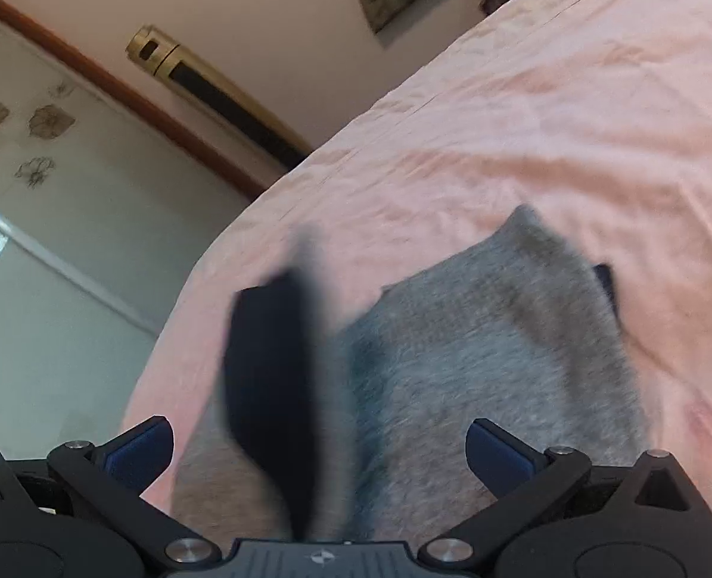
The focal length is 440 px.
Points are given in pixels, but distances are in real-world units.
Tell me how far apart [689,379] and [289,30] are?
1.391 m

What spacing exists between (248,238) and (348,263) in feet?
1.144

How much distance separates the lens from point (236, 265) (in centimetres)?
65.2

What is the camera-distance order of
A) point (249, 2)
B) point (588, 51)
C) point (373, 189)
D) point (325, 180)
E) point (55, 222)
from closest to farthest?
1. point (588, 51)
2. point (373, 189)
3. point (325, 180)
4. point (55, 222)
5. point (249, 2)

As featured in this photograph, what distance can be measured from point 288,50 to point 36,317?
3.446 ft

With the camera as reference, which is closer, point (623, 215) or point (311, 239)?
point (623, 215)

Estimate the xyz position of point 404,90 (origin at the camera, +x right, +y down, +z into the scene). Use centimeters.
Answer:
(7.0, -27.5, 57.3)

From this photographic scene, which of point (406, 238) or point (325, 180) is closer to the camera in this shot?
point (406, 238)

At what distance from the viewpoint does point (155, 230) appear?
1239mm

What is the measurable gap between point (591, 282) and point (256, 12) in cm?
136.5

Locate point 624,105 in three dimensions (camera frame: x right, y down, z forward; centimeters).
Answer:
(16.8, -11.6, 22.5)

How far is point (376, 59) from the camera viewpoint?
125.7cm

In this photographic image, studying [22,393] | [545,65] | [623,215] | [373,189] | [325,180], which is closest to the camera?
[623,215]

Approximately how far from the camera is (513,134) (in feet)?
1.012

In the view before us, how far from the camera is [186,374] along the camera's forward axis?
0.549 metres

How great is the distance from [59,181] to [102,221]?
0.625 feet

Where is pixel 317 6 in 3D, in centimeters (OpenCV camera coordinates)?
(-9.9, -85.4, 114.4)

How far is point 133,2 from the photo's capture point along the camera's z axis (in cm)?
112.1

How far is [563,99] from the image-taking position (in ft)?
0.927

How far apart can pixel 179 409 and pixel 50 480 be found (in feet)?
1.530

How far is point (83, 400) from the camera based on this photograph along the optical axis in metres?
0.822

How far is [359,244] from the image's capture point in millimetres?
398

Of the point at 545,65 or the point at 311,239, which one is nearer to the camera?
the point at 545,65
